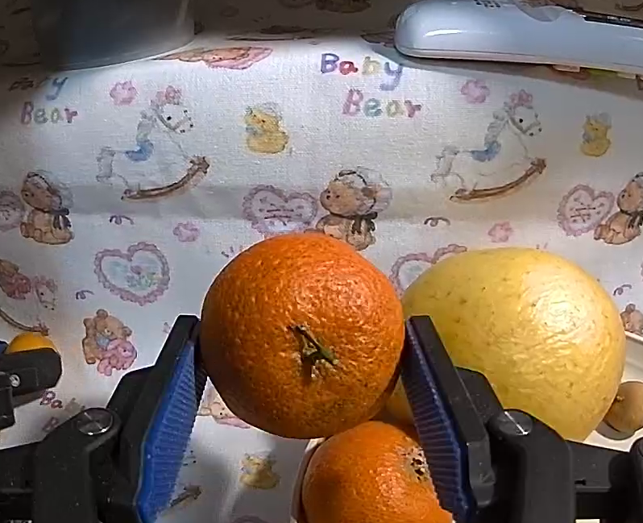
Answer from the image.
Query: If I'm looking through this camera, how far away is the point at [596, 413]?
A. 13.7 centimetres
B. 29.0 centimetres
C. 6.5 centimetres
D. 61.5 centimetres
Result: A
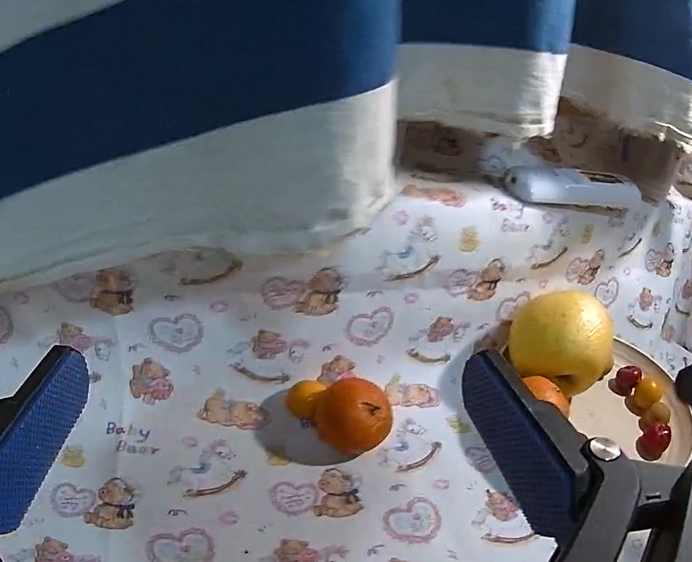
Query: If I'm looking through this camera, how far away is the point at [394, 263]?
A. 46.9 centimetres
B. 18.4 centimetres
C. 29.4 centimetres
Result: C
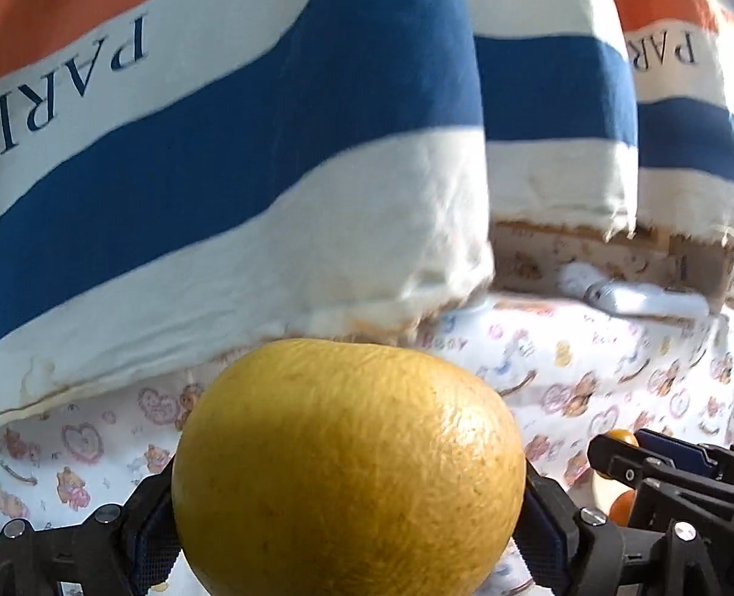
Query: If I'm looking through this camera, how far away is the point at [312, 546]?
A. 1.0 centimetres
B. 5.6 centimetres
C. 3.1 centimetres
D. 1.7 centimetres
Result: B
